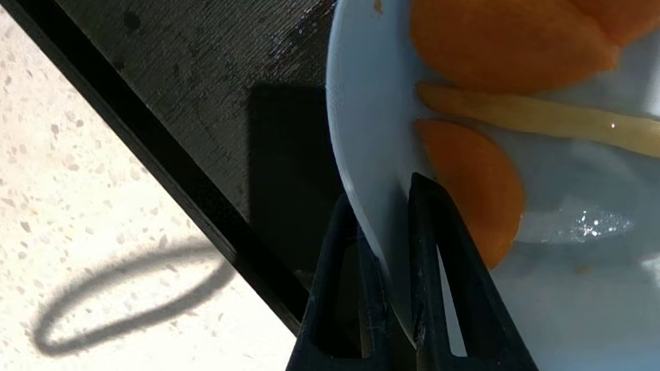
What's the distance from my viewpoint to pixel (122,250)? Give it in inches. Return JSON.
Answer:
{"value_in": 7.4}
Point to the dish. Return JSON.
Answer:
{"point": [632, 313]}
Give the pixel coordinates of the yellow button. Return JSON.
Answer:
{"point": null}
